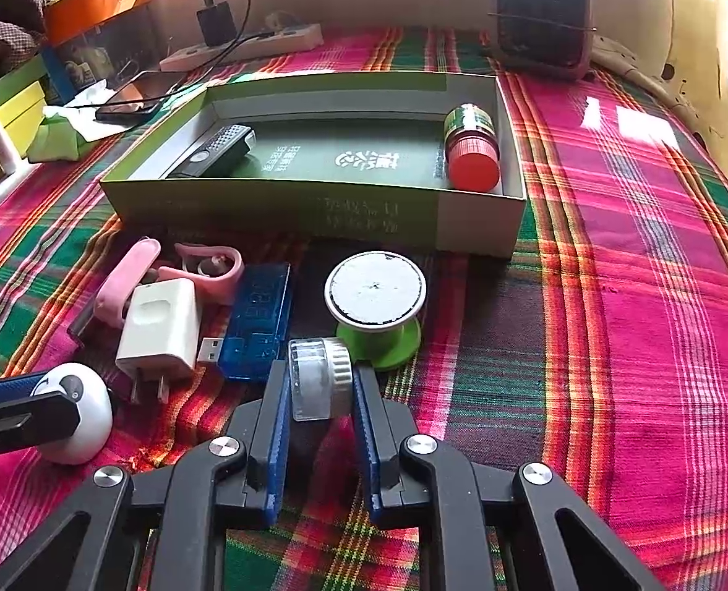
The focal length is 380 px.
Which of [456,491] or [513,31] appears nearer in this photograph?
[456,491]

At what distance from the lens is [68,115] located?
275 millimetres

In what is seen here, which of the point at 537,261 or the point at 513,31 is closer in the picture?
the point at 537,261

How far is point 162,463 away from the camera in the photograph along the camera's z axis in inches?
4.72

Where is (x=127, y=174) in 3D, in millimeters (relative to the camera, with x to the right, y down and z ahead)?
(-159, -82, 213)

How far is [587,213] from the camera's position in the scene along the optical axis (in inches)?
7.41

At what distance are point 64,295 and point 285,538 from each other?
195 millimetres

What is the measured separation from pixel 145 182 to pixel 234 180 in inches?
2.46

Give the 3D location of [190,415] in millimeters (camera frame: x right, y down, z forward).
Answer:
(-65, 47, 130)

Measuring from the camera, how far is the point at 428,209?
0.524ft

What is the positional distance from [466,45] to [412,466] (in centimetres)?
51.0

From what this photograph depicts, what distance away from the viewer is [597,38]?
381 mm

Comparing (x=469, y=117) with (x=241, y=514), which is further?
(x=469, y=117)

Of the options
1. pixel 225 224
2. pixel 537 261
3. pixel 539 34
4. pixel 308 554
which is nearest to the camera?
pixel 308 554

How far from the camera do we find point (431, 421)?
12.8 centimetres

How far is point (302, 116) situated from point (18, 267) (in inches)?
10.45

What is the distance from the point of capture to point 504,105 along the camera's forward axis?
200 mm

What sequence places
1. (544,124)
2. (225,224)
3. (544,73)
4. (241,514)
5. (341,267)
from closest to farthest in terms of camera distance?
(241,514) < (341,267) < (225,224) < (544,124) < (544,73)

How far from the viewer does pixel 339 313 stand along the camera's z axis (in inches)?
4.85

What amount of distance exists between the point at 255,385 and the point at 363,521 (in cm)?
6.7

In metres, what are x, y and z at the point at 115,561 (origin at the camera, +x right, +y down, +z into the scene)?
(-0.042, 0.049, 0.045)

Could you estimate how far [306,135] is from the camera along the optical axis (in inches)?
10.25

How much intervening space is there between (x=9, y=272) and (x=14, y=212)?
129 mm
